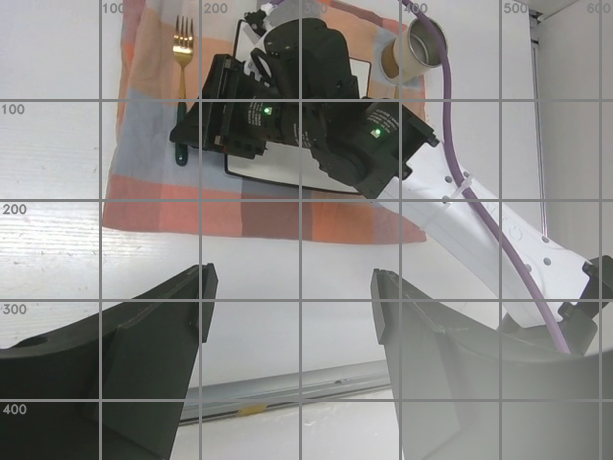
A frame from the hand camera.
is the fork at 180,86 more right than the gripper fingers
No.
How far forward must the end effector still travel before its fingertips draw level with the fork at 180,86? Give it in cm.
37.0
